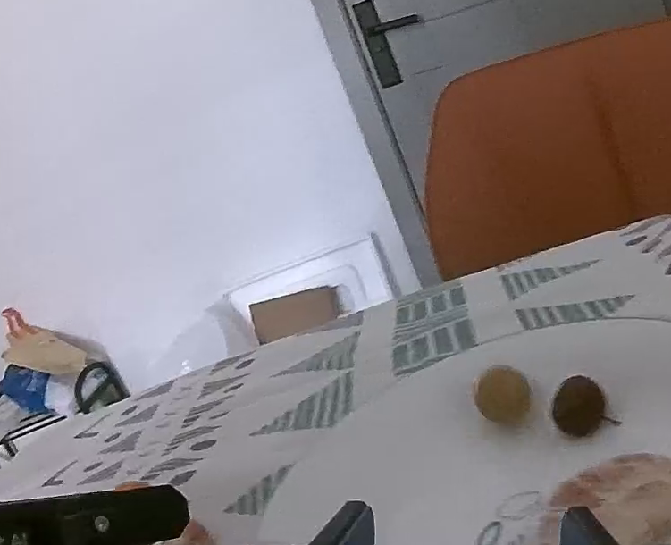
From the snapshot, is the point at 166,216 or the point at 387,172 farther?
the point at 166,216

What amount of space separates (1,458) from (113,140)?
1.13m

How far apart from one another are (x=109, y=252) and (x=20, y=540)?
189.2cm

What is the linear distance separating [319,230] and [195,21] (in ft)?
2.20

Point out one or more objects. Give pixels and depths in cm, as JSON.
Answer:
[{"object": "brown fruits", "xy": [501, 396], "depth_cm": 28.6}]

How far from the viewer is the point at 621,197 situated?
728mm

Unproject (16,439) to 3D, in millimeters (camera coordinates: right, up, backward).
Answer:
(-1072, -501, -1979)

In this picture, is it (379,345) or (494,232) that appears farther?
(494,232)

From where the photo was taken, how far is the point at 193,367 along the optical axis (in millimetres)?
1757

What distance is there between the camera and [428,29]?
159.8cm

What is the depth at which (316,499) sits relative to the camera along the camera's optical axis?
269mm

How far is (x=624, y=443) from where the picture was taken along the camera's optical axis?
0.25 m

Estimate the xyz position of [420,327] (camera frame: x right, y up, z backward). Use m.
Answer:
(0.060, -0.039, -0.471)

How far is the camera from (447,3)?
157.2cm

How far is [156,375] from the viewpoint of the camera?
1.88 metres

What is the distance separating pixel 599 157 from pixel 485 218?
164 mm

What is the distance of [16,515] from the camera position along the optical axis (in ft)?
0.44
